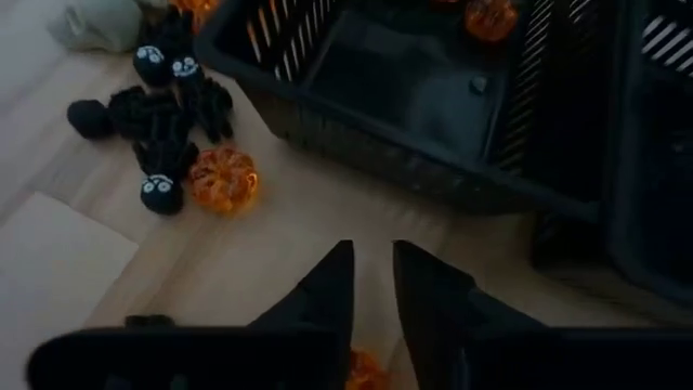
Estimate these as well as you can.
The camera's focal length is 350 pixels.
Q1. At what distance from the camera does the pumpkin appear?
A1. about 12.2 cm

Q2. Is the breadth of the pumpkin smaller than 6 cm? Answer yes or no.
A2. yes

